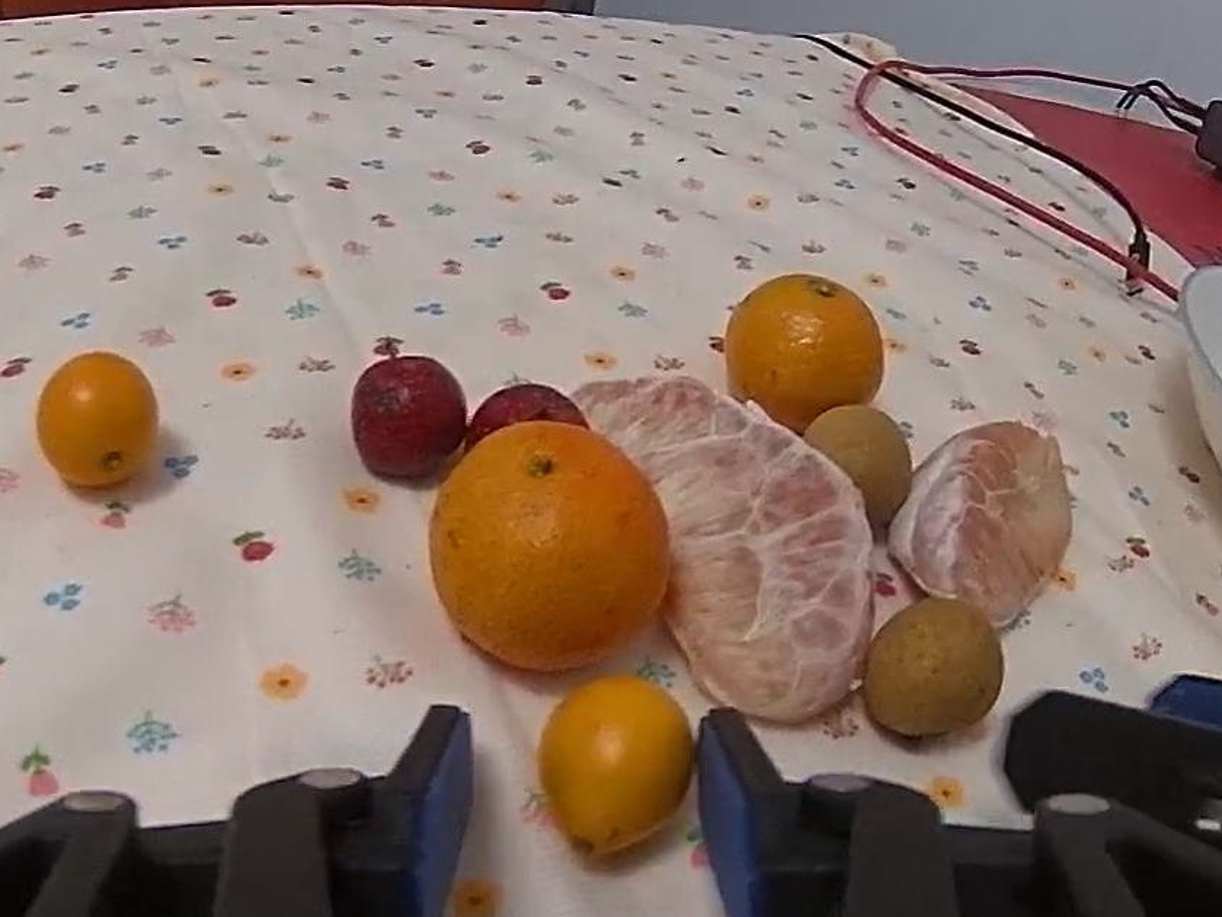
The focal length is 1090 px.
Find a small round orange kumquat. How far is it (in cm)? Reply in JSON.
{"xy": [616, 766], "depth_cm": 15.7}
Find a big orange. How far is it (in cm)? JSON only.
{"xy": [547, 543], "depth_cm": 17.6}
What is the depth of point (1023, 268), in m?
0.38
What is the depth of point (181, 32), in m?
0.40
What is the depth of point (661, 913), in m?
0.16
